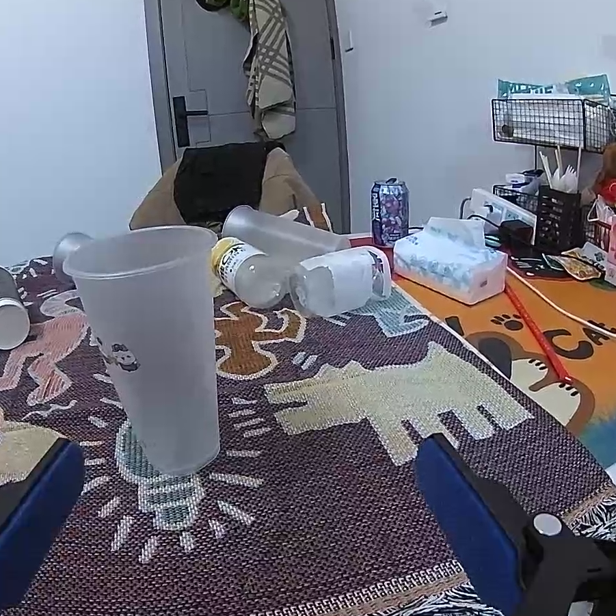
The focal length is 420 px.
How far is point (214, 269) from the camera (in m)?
0.556
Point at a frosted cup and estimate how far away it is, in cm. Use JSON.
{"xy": [143, 285], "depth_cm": 19.6}
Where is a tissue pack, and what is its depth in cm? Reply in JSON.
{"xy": [447, 258], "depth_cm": 48.2}
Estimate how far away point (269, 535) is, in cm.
22.0
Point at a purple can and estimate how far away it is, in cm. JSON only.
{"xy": [390, 193], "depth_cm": 64.2}
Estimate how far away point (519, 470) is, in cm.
22.9
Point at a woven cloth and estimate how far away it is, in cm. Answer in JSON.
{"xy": [303, 554], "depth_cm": 20.7}
